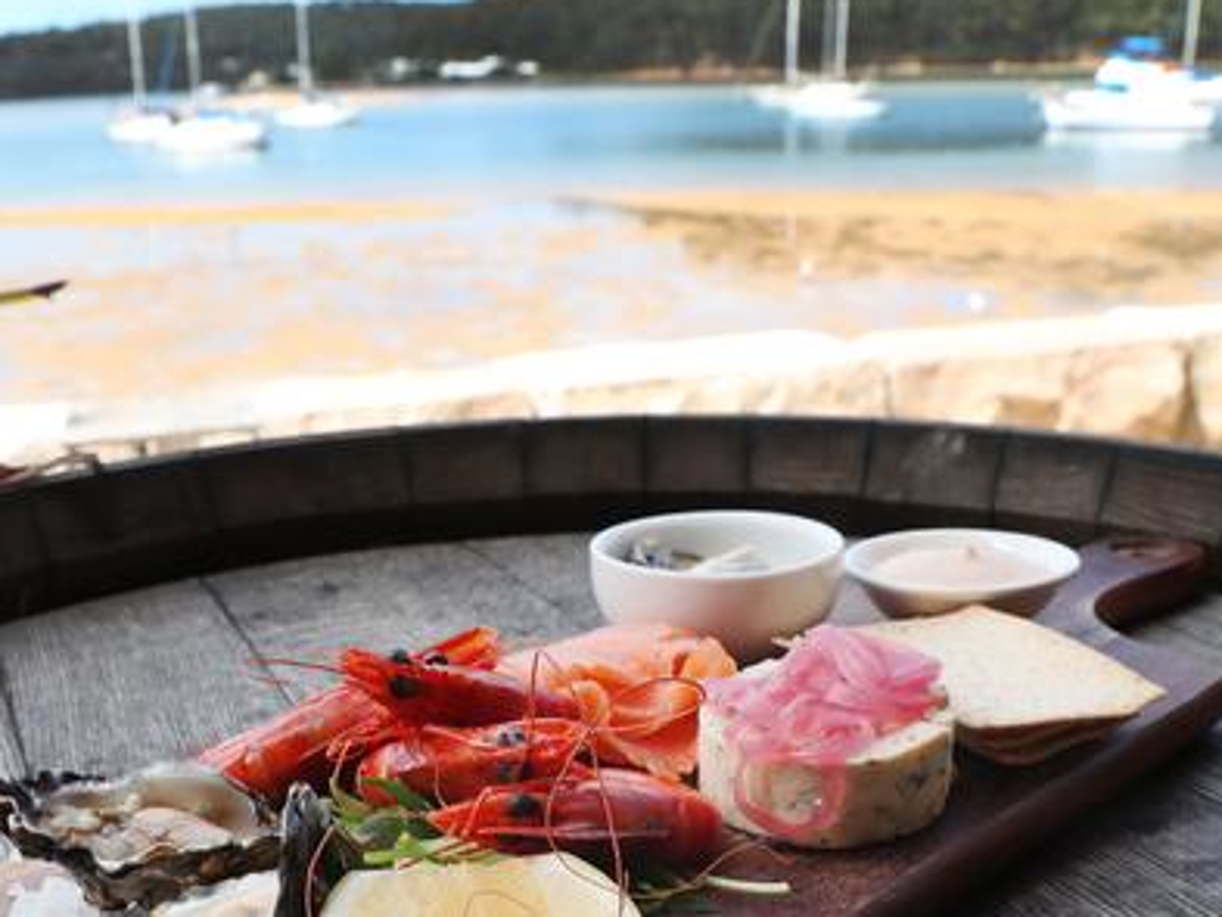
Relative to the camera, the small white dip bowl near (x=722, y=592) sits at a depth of 0.52 metres.
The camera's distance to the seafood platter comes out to 0.37 metres.
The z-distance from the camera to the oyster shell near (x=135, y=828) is 0.40 metres.
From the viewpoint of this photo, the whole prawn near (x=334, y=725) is 0.46 metres away.
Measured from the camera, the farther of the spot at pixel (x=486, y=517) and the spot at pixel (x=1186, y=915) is the spot at pixel (x=486, y=517).
